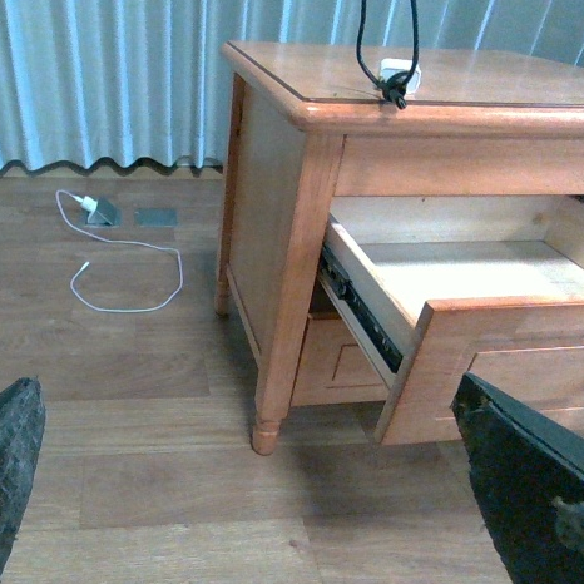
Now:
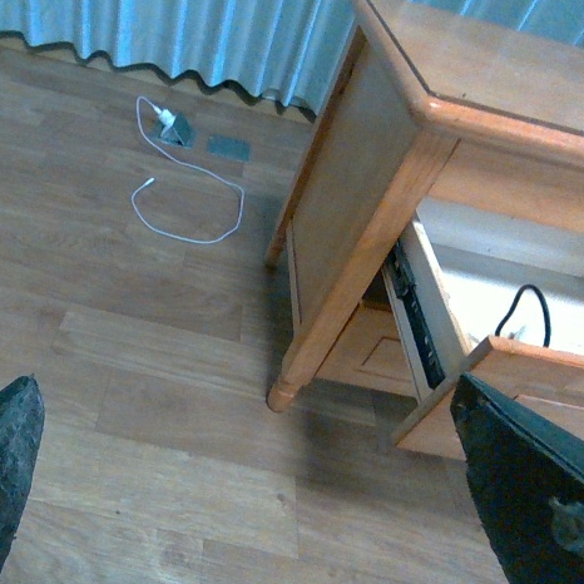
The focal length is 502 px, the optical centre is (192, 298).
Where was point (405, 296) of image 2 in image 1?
[345, 294]
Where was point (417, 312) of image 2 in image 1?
[361, 305]
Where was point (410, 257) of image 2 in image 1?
[339, 257]
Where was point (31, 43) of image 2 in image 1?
out of view
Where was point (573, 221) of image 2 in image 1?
[474, 185]
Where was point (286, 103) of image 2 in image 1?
[200, 165]
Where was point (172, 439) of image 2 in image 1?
[164, 514]
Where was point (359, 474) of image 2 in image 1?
[365, 495]
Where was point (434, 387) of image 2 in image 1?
[396, 371]
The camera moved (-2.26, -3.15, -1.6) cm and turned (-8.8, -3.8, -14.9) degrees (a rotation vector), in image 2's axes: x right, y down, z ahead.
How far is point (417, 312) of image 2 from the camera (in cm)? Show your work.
In image 1: (361, 305)
Lens distortion: small
Corrected for the turn = (361, 305) rotated by (8.8, 3.8, 14.9) degrees = (402, 277)
Parallax in y = 277 - 312 = -35 px
Pixels from centre = 277 - 298 = -21 px
Depth = (focal length * move down - pixels from centre * move ahead) / parallax = (502 * (-3.15) - (-21) * (-1.6)) / (-35) = (-1581.3 - 33.6) / (-35) = -1614.9 / (-35) = 46.1 cm
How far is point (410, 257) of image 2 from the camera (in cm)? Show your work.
In image 1: (339, 257)
Lens distortion: small
Corrected for the turn = (339, 257) rotated by (8.8, 3.8, 14.9) degrees = (395, 223)
Parallax in y = 223 - 257 = -34 px
Pixels from centre = 223 - 298 = -75 px
Depth = (focal length * move down - pixels from centre * move ahead) / parallax = (502 * (-3.15) - (-75) * (-1.6)) / (-34) = (-1581.3 - 120) / (-34) = -1701.3 / (-34) = 50.0 cm
